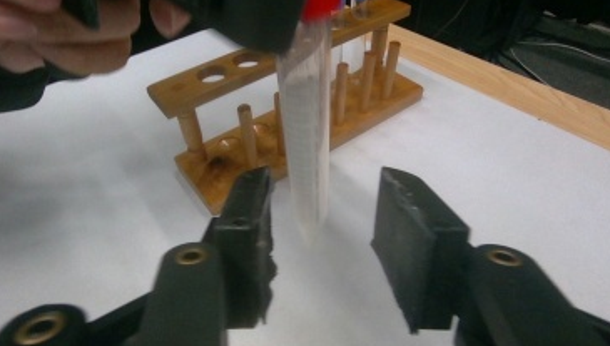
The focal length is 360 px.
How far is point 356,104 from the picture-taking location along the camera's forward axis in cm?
34.6

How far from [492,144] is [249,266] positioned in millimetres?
310

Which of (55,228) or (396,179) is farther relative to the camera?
(55,228)

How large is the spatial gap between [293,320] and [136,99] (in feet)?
0.987

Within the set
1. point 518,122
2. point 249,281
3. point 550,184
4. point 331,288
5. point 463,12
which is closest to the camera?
point 249,281

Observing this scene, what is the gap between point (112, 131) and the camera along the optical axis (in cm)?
35.4

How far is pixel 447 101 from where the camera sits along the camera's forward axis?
0.373 metres

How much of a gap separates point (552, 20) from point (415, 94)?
197.1 centimetres

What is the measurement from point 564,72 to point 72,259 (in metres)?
1.850

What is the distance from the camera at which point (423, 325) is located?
7.9 centimetres

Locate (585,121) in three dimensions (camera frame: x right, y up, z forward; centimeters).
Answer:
(28.3, 5.2, 37.8)

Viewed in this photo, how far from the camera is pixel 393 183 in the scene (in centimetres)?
9.3

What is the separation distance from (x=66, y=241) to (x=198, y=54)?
284 millimetres

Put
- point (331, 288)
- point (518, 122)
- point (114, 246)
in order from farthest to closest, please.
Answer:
point (518, 122) → point (114, 246) → point (331, 288)

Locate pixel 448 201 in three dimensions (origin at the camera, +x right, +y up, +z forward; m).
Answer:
(0.110, -0.022, 0.282)

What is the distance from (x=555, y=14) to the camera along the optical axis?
183.0 centimetres

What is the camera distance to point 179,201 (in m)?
0.288

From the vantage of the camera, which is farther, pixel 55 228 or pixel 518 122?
pixel 518 122

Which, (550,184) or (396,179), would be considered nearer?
(396,179)

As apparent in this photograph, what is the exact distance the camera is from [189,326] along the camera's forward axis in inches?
2.05

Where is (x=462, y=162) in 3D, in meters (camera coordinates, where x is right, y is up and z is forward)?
(0.132, 0.008, 0.312)

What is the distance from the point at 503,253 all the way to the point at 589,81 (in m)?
1.839

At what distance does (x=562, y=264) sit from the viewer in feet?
0.798
